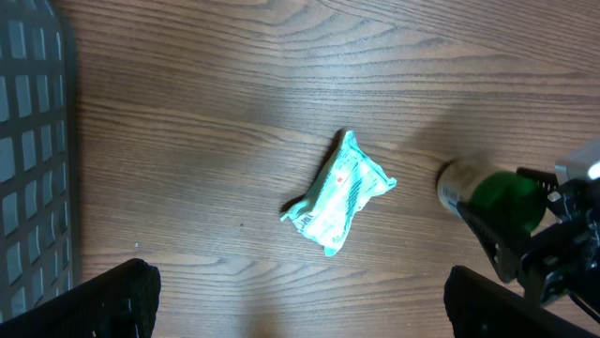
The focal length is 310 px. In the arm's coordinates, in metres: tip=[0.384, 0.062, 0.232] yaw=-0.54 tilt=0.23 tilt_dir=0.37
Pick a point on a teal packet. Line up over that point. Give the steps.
Teal packet: pixel (352, 179)
Where the gripper would land: (268, 141)
Error right in the picture ≈ 0.084 m
Error up in the picture ≈ -0.036 m
Picture right, in the arm's axes = (cos(yaw), sin(yaw)) = (cos(-0.54), sin(-0.54)) = (0.858, -0.514)
Picture up, in the arm's axes = (-sin(yaw), cos(yaw)) = (0.514, 0.858)
Move = error right * picture right + error up * picture up = 0.084 * (0.858, -0.514) + (-0.036) * (0.514, 0.858) = (0.054, -0.074) m
Goal = tip + move = (0.384, 0.062) + (0.054, -0.074) = (0.438, -0.012) m
Length of the move = sqrt(0.054^2 + (-0.074)^2) = 0.092 m
Lined up before the move (within 0.02 m)? 0.092 >= 0.02, so no
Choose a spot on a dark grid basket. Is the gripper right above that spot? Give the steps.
Dark grid basket: pixel (40, 271)
Where the gripper would land: (268, 141)
Error right in the picture ≈ -0.183 m
Error up in the picture ≈ -0.084 m
Picture right, in the arm's axes = (cos(yaw), sin(yaw)) = (cos(-0.54), sin(-0.54)) = (0.858, -0.514)
Picture up, in the arm's axes = (-sin(yaw), cos(yaw)) = (0.514, 0.858)
Move = error right * picture right + error up * picture up = -0.183 * (0.858, -0.514) + (-0.084) * (0.514, 0.858) = (-0.200, 0.022) m
Goal = tip + move = (0.384, 0.062) + (-0.200, 0.022) = (0.184, 0.084) m
Length of the move = sqrt((-0.200)^2 + 0.022^2) = 0.201 m
Lined up (within 0.02 m)? 0.201 >= 0.02, so no
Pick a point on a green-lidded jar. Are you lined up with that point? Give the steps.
Green-lidded jar: pixel (475, 182)
Where the gripper would land: (268, 141)
Error right in the picture ≈ 0.199 m
Error up in the picture ≈ -0.033 m
Picture right, in the arm's axes = (cos(yaw), sin(yaw)) = (cos(-0.54), sin(-0.54)) = (0.858, -0.514)
Picture up, in the arm's axes = (-sin(yaw), cos(yaw)) = (0.514, 0.858)
Move = error right * picture right + error up * picture up = 0.199 * (0.858, -0.514) + (-0.033) * (0.514, 0.858) = (0.154, -0.131) m
Goal = tip + move = (0.384, 0.062) + (0.154, -0.131) = (0.538, -0.069) m
Length of the move = sqrt(0.154^2 + (-0.131)^2) = 0.202 m
Lined up (within 0.02 m)? 0.202 >= 0.02, so no
